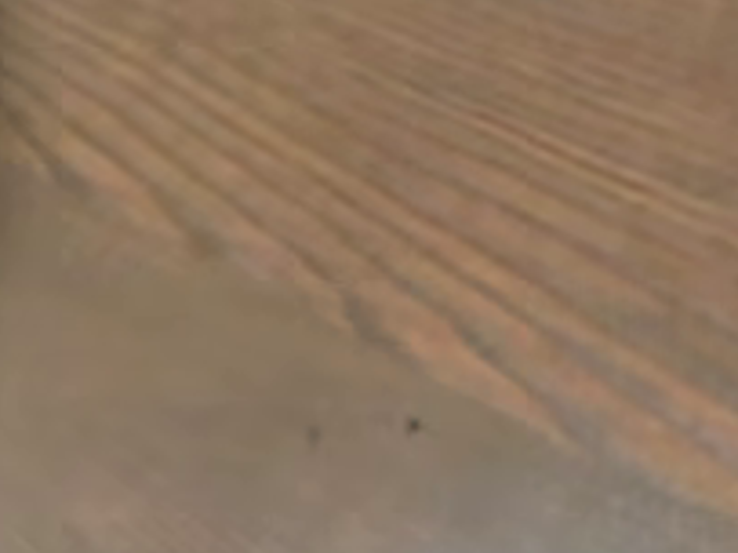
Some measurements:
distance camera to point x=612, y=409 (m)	0.364
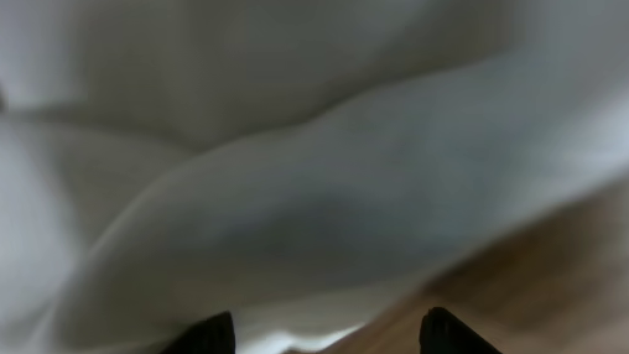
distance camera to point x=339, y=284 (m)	0.114
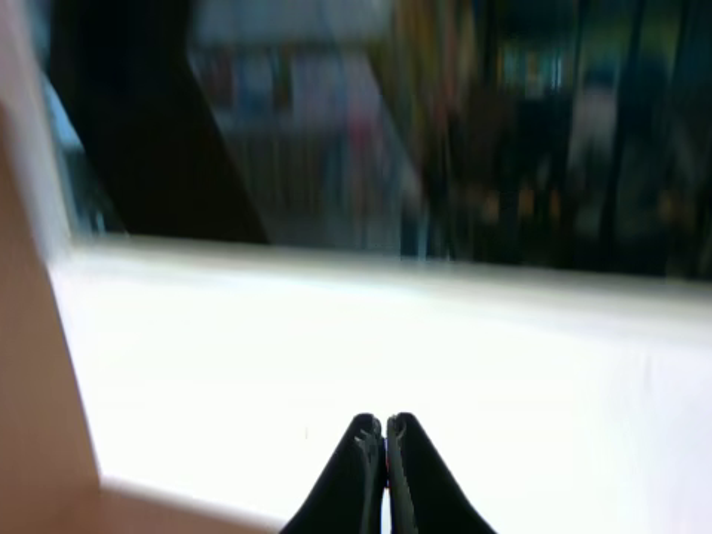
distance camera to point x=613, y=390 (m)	0.460
